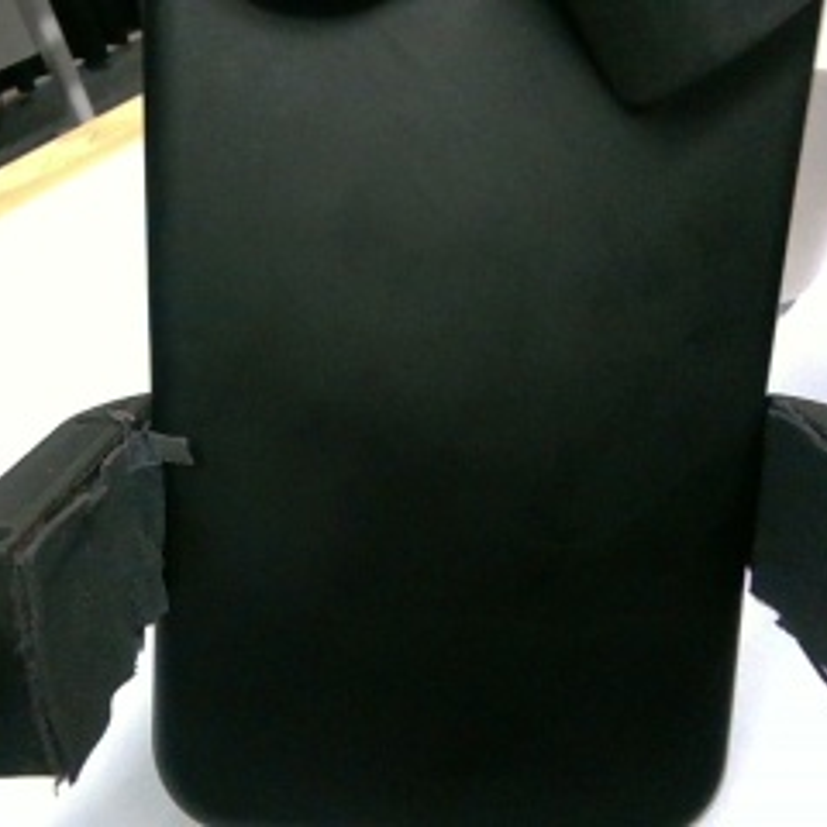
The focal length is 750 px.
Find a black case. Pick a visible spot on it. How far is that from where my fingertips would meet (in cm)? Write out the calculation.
Where the fingertips would meet: at (457, 457), depth ≈ 11.2 cm
Black case: at (473, 184), depth ≈ 8.2 cm
Ahead = object depth − fingertip depth = 8.2 − 11.2 = -3.0 cm
Right of the fingertips ≈ -0.1 cm
Down from the fingertips ≈ -3.2 cm
Total distance = √(ahead² + right² + down²) = √((-3.0)² + (-0.1)² + (-3.2)²) = 4.4 cm
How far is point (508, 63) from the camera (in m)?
0.08
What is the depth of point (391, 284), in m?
0.08
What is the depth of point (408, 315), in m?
0.08
